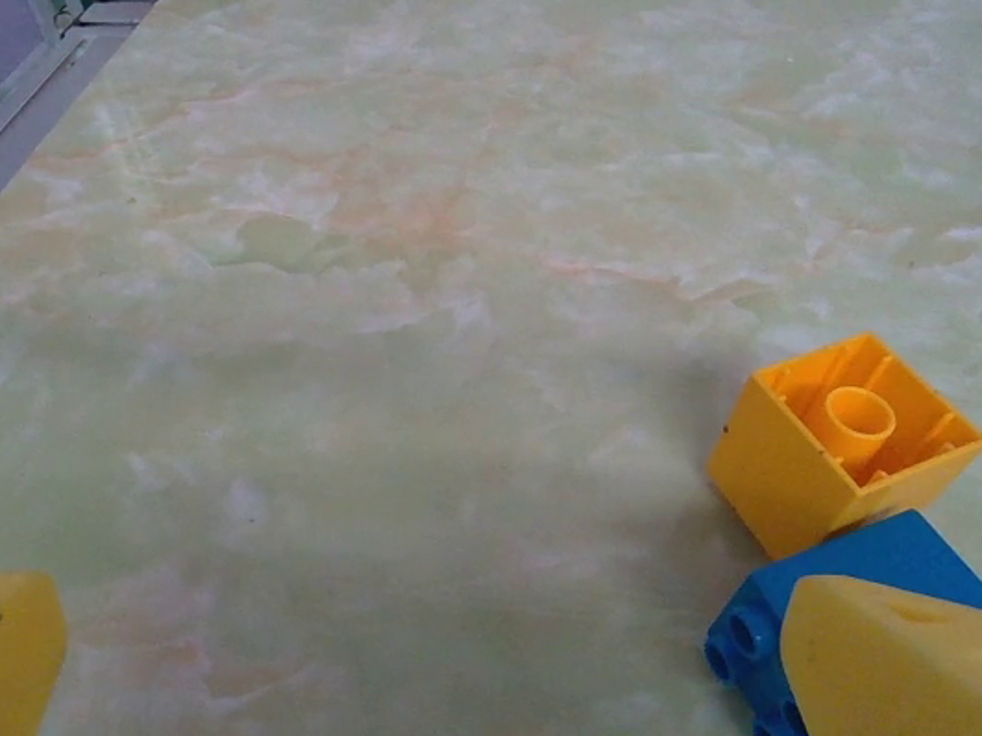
gripper right or left of the orange brick seen at (849,439)?
left
Is the blue brick seen at (757,635) offset to the right relative to the end effector?
Yes
Based on this camera view, which vertical direction (up or down) moves the gripper away from the blue brick seen at (757,635)?
up
If the blue brick seen at (757,635) were slid to the orange brick seen at (849,439), which way would it move in the image, down or up?
up
